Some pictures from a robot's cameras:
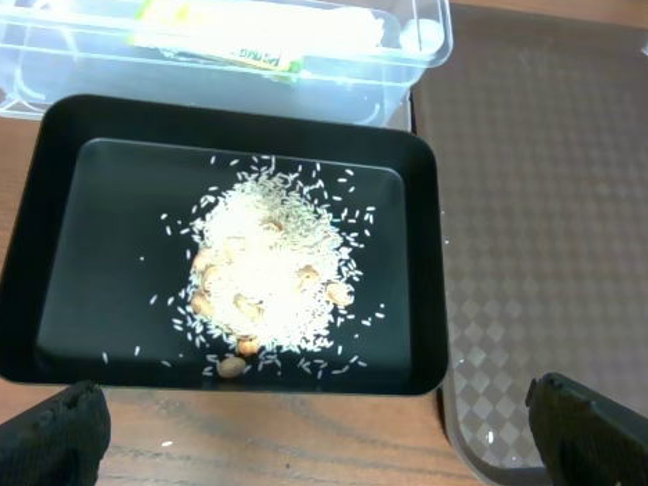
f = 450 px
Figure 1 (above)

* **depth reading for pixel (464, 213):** 36.3 centimeters
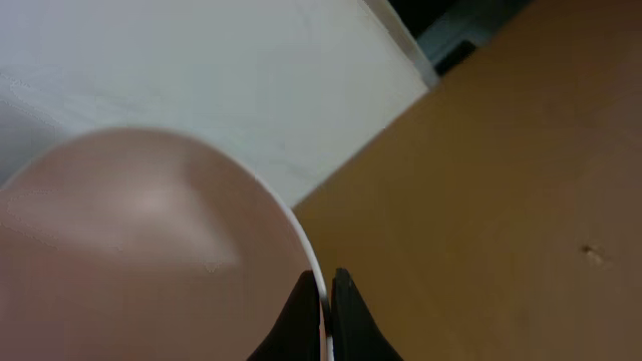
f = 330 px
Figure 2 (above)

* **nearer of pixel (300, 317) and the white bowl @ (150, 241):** pixel (300, 317)
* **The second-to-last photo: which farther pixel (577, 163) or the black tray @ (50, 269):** pixel (577, 163)
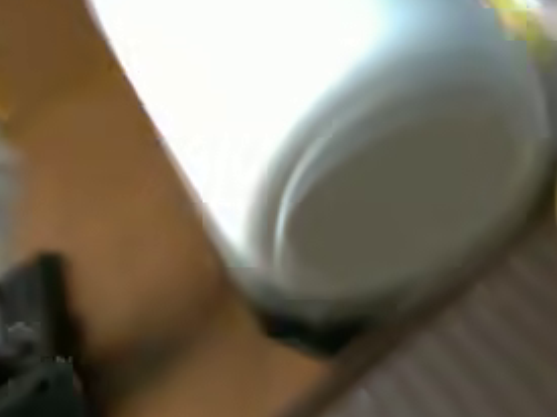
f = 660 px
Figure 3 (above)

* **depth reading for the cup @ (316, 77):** 10.3 centimeters
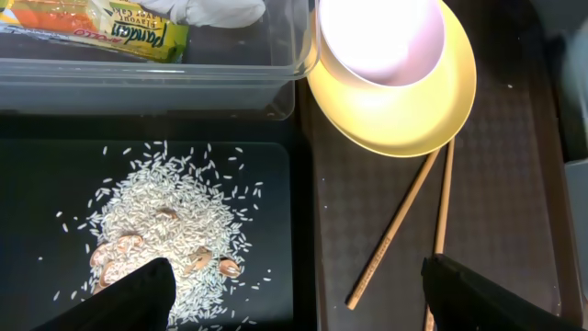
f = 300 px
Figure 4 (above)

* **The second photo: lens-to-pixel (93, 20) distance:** 23.4 centimeters
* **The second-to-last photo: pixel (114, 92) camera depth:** 85.8 centimeters
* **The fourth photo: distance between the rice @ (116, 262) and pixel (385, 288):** 23.2 centimeters
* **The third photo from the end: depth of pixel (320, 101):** 42.6 centimeters
